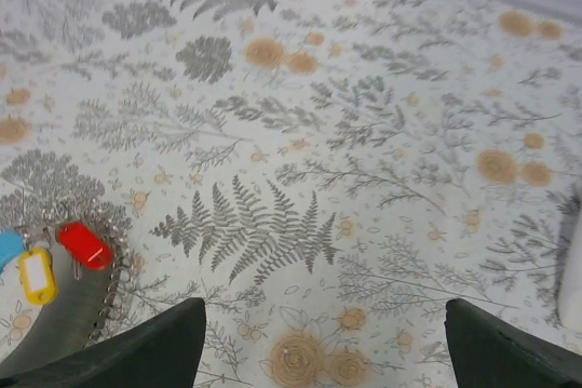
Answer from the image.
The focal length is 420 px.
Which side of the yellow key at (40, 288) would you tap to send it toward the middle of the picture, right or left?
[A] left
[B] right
A
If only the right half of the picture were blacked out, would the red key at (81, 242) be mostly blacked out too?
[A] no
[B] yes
A
